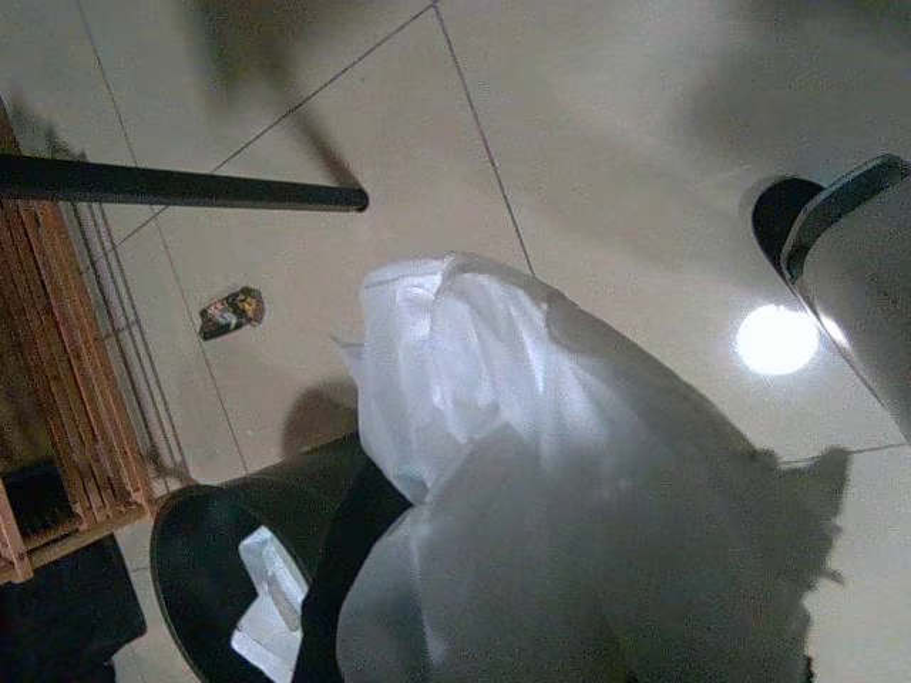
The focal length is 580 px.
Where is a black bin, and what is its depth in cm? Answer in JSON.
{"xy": [199, 557], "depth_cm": 70.3}
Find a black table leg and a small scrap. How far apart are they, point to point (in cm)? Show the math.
Black table leg: at (171, 184), depth ≈ 44.3 cm
Small scrap: at (229, 309), depth ≈ 83.2 cm
Offset across the image ≈ 13.3 cm
Depth offset = 83.2 - 44.3 = 38.9 cm
Straight-line distance = √(offset across the image² + depth offset²) = √(13.3² + 38.9²) = 41.1 cm
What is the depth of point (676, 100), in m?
0.52
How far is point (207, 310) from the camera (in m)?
0.86
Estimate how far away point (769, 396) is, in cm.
53.5
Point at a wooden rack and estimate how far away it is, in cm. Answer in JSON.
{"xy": [56, 370], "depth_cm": 94.2}
